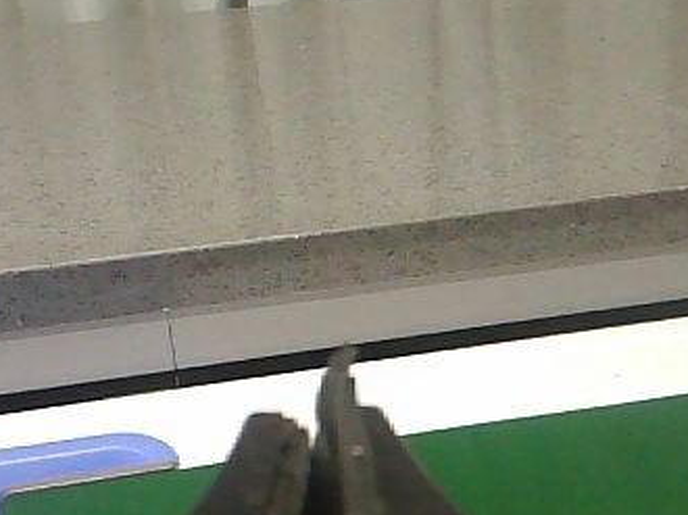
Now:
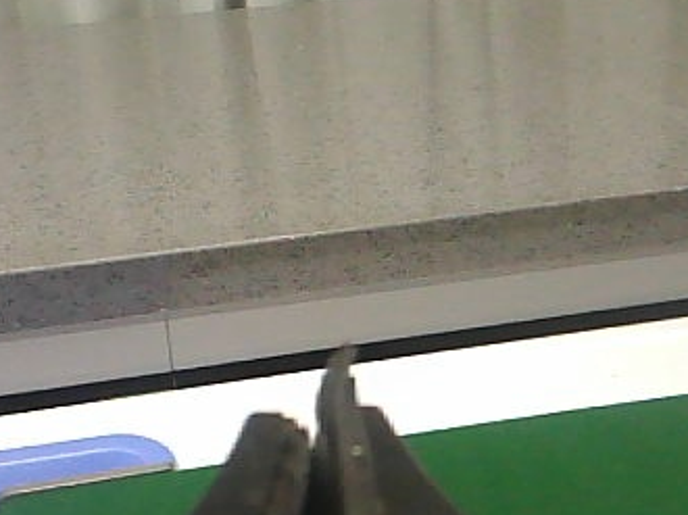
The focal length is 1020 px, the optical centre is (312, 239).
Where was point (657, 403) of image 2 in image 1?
[661, 402]
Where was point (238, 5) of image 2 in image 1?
[240, 4]
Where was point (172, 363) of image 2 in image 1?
[174, 362]
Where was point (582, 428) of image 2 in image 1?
[586, 427]
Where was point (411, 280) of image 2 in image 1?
[414, 279]
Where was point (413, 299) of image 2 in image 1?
[416, 298]
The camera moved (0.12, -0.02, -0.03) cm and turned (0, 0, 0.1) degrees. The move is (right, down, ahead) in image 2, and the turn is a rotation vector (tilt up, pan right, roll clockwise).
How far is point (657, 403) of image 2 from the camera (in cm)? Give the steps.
Same point in image 1: (661, 402)
Lens distortion: small
Without the rotation = (661, 402) rotated by (0, 0, -0.1) degrees = (661, 401)
Shift in x = 661 - 657 = 4 px, too small to triangulate
Depth by eye ≈ 46.8 cm
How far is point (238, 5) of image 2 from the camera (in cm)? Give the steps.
Same point in image 1: (240, 4)
Lens distortion: small
Without the rotation = (240, 4) rotated by (0, 0, -0.1) degrees = (240, 4)
Shift in x = 240 - 238 = 2 px, too small to triangulate
Depth by eye ≈ 122.4 cm
